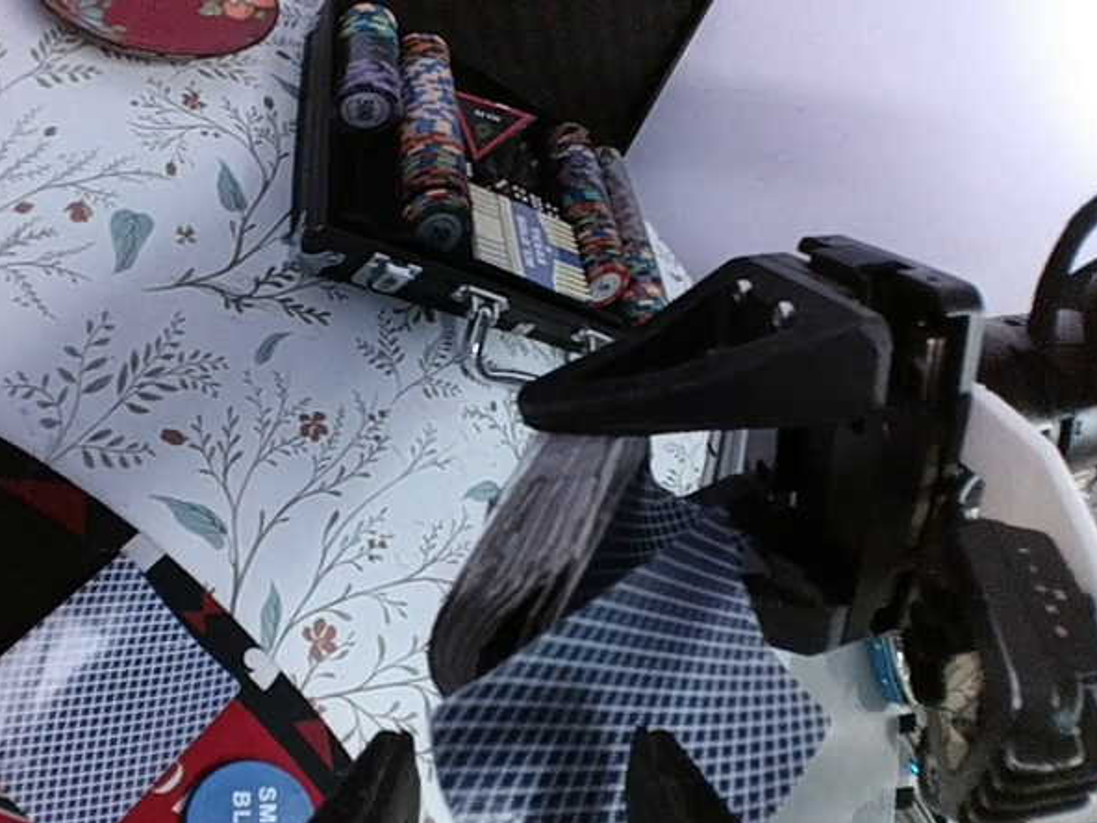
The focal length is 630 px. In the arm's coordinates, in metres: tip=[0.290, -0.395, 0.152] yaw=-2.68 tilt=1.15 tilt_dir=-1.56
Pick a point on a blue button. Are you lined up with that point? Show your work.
Blue button: at (249, 810)
Spot straight below the gripper: (523, 756)
Offset right in the picture ≈ 0.007 m (measured parallel to the ground, though from here the point appears left of the landing spot)
Offset up in the picture ≈ -0.025 m
Picture right, in the arm's axes = (cos(yaw), sin(yaw)) = (cos(-2.68), sin(-2.68)) = (-0.895, -0.445)
Picture up, in the arm's axes = (-sin(yaw), cos(yaw)) = (0.445, -0.895)
Move = offset right * picture right + offset up * picture up = 0.007 * (-0.895, -0.445) + (-0.025) * (0.445, -0.895) = (-0.017, 0.019) m
New position = tip + move = (0.290, -0.395) + (-0.017, 0.019) = (0.273, -0.376) m
Length of the move = sqrt((-0.017)^2 + 0.019^2) = 0.025 m
Lined up (within 0.02 m)? 0.025 >= 0.02, so no
